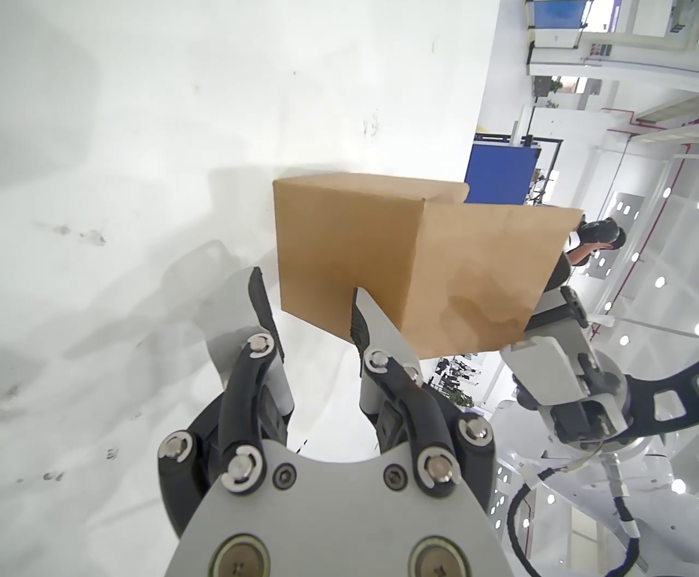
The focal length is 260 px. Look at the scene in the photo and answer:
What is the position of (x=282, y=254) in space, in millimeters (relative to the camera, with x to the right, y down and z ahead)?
(-34, -23, 150)

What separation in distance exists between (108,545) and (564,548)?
6.999 meters

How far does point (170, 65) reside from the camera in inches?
3.11

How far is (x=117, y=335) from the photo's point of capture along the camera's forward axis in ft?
0.306

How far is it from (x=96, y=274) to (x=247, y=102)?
0.289 feet

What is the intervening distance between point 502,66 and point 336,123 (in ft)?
15.898

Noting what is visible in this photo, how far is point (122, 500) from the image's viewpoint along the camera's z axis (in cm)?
11.1

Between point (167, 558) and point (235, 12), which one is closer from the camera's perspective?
point (235, 12)

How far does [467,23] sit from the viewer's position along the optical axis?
28.7 centimetres

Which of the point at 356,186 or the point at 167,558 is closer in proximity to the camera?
the point at 356,186

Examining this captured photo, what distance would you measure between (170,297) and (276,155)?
0.083 metres

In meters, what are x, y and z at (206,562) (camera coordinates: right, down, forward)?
(-0.025, 0.050, 0.045)

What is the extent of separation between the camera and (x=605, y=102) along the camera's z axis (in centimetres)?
484.1

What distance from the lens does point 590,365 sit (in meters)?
0.121

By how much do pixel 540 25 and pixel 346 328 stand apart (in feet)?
23.028

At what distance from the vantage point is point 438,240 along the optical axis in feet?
0.344

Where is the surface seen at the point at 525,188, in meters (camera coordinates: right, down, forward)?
(0.648, -0.376, 0.888)

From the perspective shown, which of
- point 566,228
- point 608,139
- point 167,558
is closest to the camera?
point 566,228

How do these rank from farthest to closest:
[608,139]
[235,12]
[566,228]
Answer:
[608,139] → [566,228] → [235,12]

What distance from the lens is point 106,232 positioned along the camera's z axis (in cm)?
8.1

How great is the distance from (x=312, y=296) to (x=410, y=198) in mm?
78

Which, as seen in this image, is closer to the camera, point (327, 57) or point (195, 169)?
point (195, 169)

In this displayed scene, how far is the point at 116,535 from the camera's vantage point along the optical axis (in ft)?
0.366
